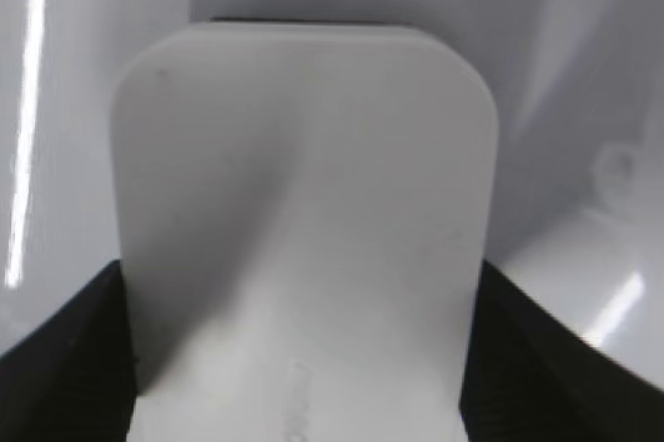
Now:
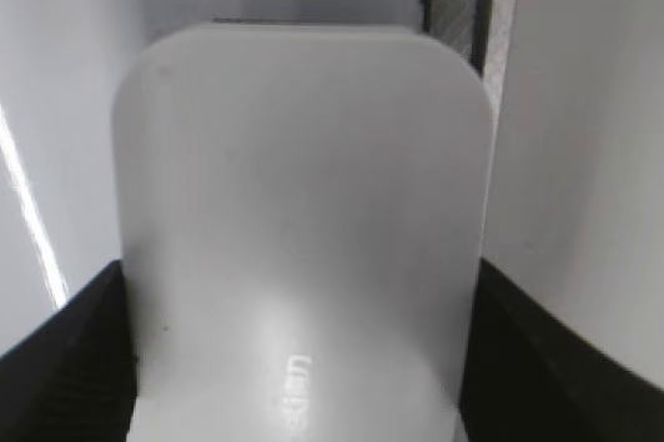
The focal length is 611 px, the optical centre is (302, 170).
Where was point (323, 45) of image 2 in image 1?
moved
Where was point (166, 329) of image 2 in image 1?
moved
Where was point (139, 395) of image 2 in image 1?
moved
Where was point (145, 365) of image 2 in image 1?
moved
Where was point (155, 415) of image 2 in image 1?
moved
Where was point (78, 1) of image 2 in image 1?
out of view
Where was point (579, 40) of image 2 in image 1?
out of view
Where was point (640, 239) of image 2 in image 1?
out of view
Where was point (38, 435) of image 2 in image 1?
on the gripper
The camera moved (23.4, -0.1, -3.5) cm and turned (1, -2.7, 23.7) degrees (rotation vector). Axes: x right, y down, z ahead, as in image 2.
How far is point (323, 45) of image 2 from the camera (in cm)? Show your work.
Match in image 1: it moved, so can't triangulate
Depth by eye: about 9.5 cm
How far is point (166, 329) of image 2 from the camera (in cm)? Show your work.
Match in image 1: it moved, so can't triangulate
Depth by eye: about 11.0 cm
